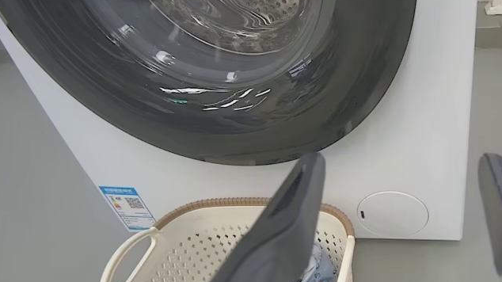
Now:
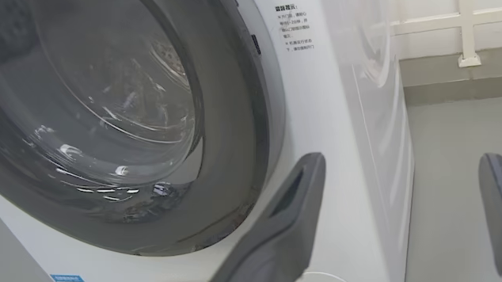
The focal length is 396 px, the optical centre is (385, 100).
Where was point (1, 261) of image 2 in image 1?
[13, 178]
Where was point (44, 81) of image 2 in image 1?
out of view
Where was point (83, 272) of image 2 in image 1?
[138, 184]
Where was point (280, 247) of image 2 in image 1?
on the gripper
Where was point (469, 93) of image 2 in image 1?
[496, 41]
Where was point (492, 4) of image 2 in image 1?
out of view
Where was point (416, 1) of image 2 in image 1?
out of view
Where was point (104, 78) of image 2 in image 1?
out of view
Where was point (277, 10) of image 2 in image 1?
out of view
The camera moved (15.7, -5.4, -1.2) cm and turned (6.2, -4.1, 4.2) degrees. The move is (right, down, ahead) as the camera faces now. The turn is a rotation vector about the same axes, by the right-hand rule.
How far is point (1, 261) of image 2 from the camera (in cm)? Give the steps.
Match in image 1: (13, 178)
Lens distortion: too large to triangulate
Depth by eye: about 88.4 cm
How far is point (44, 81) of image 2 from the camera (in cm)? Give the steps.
Match in image 1: out of view, so can't triangulate
Depth by eye: about 49.9 cm
